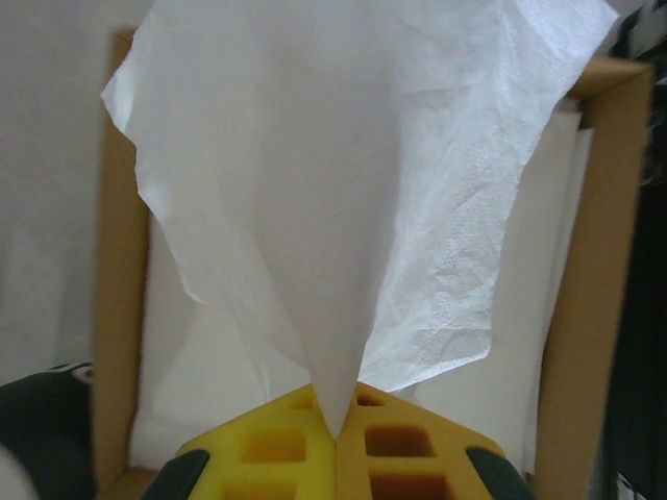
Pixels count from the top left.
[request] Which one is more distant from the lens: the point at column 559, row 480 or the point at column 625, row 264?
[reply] Of the point at column 559, row 480 and the point at column 625, row 264, the one farther from the camera is the point at column 559, row 480.
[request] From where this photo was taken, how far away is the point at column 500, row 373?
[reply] The point at column 500, row 373 is at a depth of 0.200 meters.
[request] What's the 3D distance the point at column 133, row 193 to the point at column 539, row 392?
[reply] The distance from the point at column 133, row 193 to the point at column 539, row 392 is 0.222 meters.
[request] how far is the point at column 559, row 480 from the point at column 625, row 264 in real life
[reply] The distance of the point at column 625, row 264 from the point at column 559, row 480 is about 0.103 meters.
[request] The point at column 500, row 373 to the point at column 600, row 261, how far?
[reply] A straight line from the point at column 500, row 373 to the point at column 600, row 261 would be 0.069 meters long.
